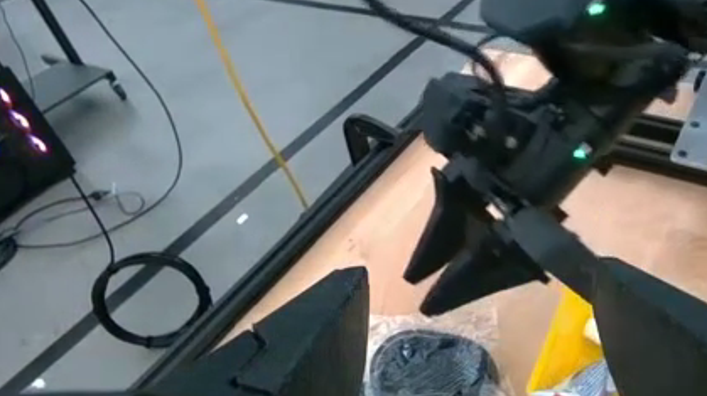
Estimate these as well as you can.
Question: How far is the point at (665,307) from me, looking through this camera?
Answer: 7.6 cm

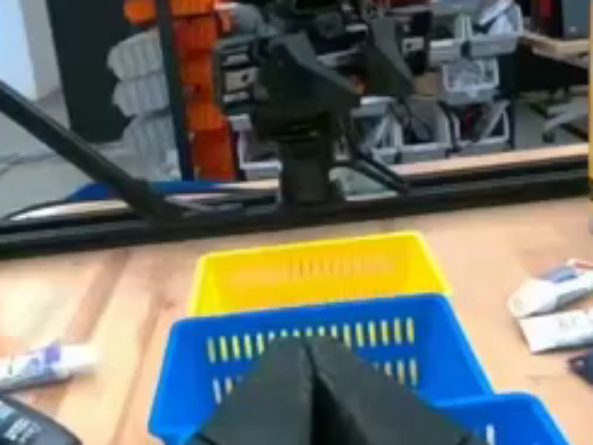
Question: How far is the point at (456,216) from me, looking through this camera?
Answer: 73.9 cm

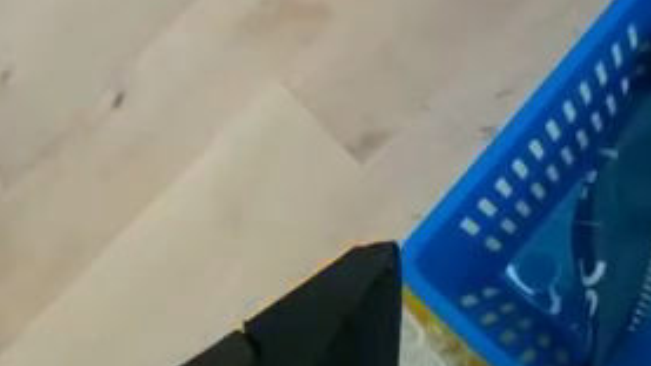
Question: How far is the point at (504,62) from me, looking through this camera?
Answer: 25.1 cm

